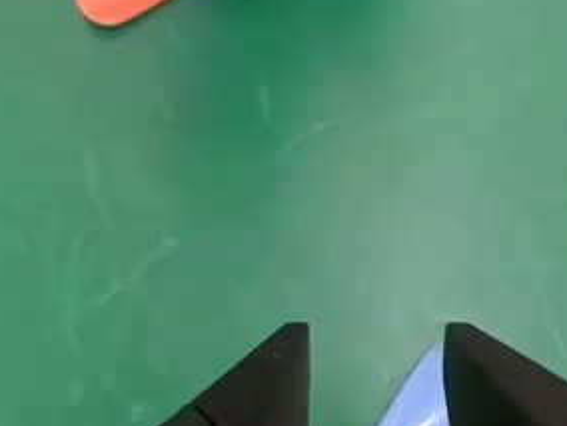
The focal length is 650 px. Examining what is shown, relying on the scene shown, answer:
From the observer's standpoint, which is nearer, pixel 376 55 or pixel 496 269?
pixel 496 269

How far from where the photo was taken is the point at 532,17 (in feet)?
0.702

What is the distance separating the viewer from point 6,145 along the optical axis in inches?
7.95

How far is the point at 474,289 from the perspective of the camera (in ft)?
0.595

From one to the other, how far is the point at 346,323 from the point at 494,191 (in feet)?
0.197

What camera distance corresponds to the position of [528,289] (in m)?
0.181

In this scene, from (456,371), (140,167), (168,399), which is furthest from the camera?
(140,167)

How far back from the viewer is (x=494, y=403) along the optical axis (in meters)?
0.081

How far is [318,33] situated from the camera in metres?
0.214

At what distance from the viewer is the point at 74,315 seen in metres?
0.183

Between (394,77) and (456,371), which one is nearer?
(456,371)

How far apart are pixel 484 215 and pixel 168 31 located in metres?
0.116

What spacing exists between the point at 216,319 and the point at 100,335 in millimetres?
32

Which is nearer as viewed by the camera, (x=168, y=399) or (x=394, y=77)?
(x=168, y=399)

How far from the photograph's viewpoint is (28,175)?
0.198 meters

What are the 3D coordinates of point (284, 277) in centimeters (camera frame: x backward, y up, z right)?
(-18.4, -1.8, 0.1)

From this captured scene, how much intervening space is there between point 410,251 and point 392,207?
0.014 metres

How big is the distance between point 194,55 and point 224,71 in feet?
0.038

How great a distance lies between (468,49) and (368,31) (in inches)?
1.29

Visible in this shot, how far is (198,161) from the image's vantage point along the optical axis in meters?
0.198

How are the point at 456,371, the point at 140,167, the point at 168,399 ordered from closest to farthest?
the point at 456,371
the point at 168,399
the point at 140,167

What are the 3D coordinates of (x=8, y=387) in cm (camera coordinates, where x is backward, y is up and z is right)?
(-17.6, -4.7, -7.4)

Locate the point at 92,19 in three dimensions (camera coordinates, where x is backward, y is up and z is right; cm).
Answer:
(-21.6, 6.2, -6.1)
